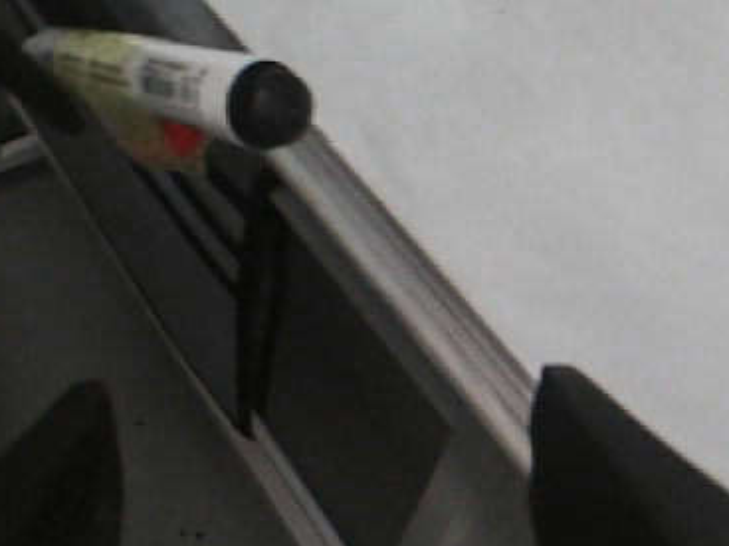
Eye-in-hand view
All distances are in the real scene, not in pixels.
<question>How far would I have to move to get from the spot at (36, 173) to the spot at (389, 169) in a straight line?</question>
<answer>115.6 cm.</answer>
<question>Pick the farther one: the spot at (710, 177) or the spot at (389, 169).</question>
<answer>The spot at (389, 169).</answer>
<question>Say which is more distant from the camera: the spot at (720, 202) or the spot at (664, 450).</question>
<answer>The spot at (720, 202).</answer>
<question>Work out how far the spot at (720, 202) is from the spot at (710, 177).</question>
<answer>0.7 cm.</answer>
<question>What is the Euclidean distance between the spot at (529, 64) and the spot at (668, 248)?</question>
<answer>6.4 cm.</answer>
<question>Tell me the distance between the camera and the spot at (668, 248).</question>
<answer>25.0 cm.</answer>
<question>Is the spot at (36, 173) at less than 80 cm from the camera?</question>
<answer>No.</answer>
